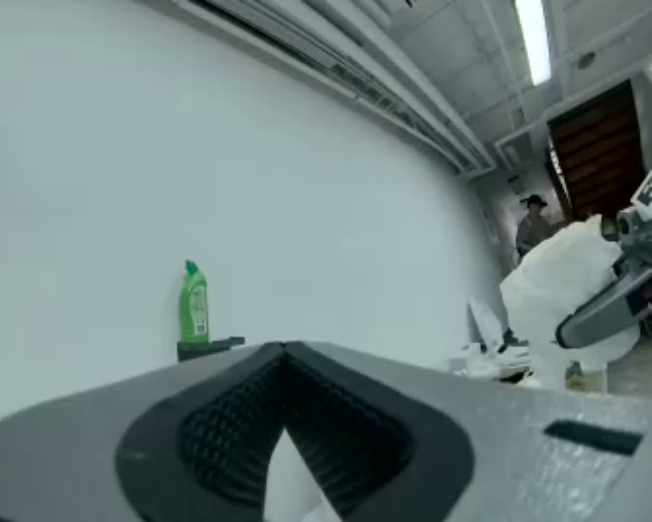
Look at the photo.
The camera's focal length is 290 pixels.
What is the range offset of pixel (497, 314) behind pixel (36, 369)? 3.07 m.
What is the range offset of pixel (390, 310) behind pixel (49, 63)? 1.11 m.
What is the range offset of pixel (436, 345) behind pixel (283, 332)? 0.94 m.
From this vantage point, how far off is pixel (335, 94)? 1.86 m.
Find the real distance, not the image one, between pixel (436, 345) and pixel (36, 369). 2.09 m.
